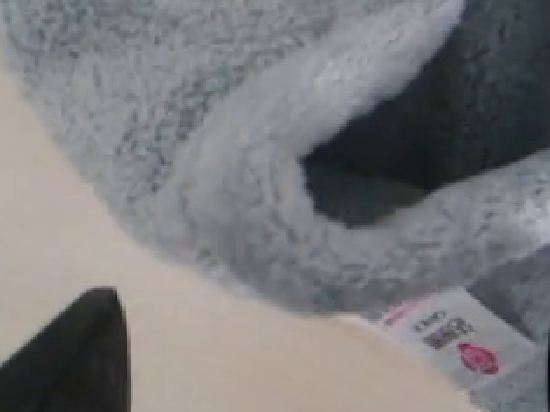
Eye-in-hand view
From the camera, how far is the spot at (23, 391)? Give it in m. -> 0.091 meters.
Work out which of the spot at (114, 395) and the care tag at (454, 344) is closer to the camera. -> The spot at (114, 395).
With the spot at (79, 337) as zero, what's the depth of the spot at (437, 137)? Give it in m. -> 0.060 meters.
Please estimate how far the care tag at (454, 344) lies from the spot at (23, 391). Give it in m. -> 0.115 meters.
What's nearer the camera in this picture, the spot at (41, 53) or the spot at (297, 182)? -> The spot at (297, 182).
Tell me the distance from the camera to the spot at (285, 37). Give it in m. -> 0.148 meters.
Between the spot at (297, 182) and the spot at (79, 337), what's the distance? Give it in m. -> 0.042 meters.
